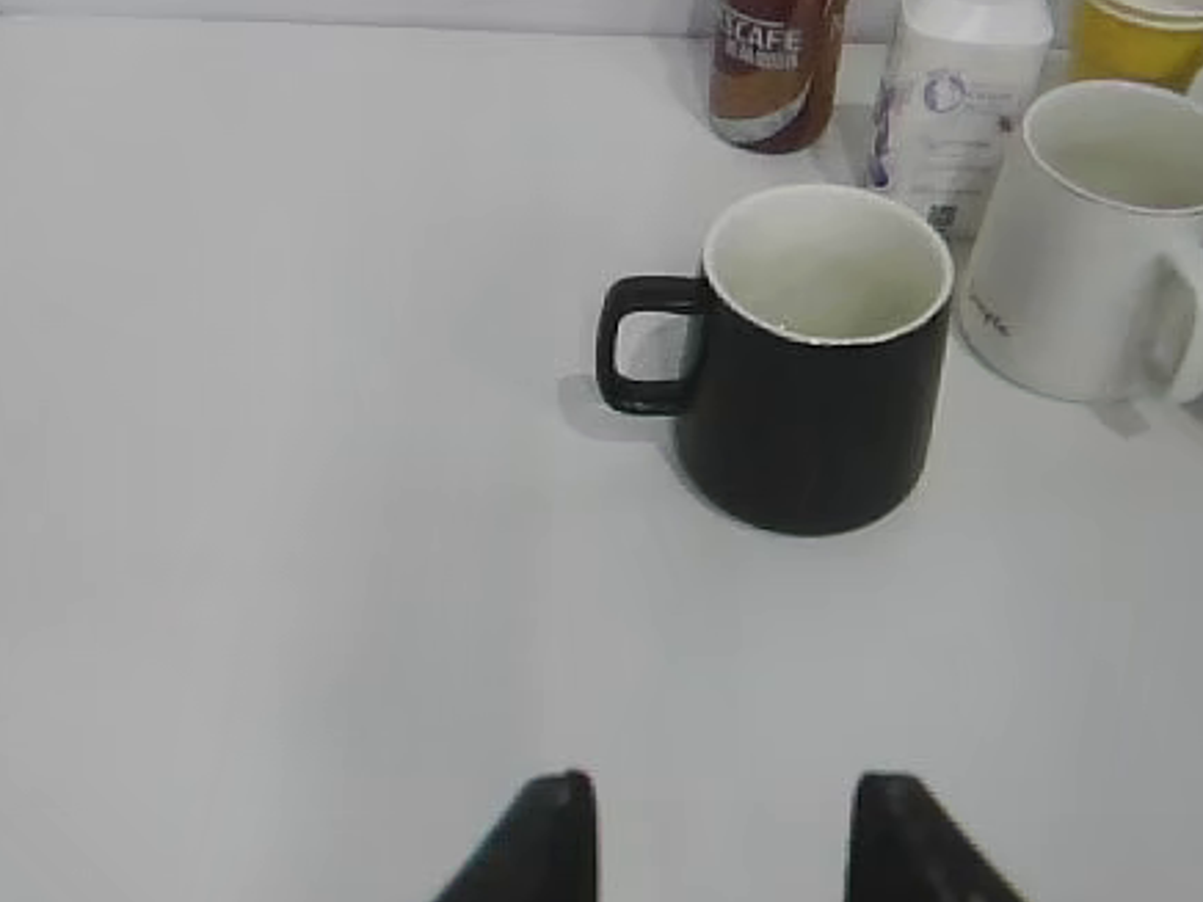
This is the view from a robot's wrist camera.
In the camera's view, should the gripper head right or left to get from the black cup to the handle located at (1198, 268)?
right
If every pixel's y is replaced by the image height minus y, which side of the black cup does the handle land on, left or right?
right
